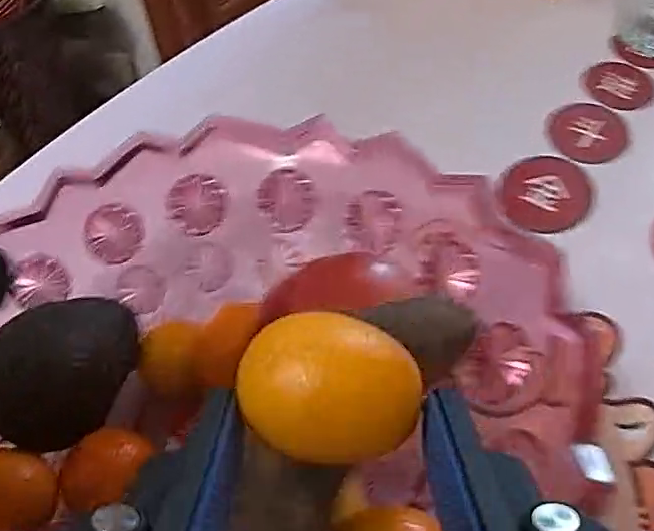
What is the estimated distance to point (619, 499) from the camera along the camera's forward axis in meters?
0.22

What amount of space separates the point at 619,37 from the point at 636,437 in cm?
34.0

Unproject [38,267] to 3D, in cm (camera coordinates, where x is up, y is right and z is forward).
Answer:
(-0.2, -13.6, 26.6)

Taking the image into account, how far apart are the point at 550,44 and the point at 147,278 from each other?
0.34 m

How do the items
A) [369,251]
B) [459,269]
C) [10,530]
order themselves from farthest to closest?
[369,251], [459,269], [10,530]

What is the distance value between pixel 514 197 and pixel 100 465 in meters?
0.25

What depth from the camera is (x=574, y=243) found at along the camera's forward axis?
0.996 ft

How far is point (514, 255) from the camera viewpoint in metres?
0.22

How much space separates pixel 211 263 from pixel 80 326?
0.255 feet

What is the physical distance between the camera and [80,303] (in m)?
0.24

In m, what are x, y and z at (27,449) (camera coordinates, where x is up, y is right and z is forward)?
(-0.070, -0.113, 0.205)

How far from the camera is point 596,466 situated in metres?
0.16

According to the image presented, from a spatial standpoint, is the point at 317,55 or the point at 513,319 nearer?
the point at 513,319

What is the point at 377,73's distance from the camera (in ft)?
1.38

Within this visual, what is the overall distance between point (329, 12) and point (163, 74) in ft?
0.49

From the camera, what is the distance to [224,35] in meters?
0.48

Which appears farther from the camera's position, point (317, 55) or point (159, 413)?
point (317, 55)

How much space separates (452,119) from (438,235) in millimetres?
157

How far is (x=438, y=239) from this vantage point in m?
0.25

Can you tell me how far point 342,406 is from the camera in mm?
112

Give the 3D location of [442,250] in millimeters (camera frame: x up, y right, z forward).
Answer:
(6, 47, 246)

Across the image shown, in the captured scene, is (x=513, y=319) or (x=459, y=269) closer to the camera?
(x=513, y=319)

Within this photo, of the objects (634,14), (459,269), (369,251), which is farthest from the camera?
(634,14)
